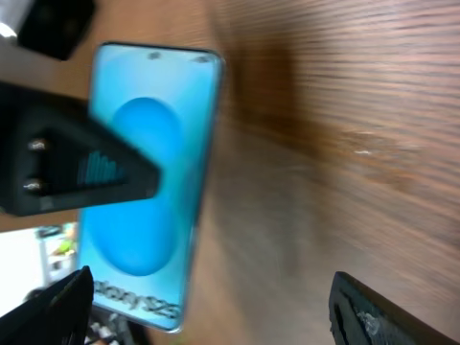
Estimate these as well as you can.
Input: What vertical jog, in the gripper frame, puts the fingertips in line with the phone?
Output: 4.8 centimetres up
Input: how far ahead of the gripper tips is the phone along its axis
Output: 8.3 centimetres
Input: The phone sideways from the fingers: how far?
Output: 2.7 centimetres left
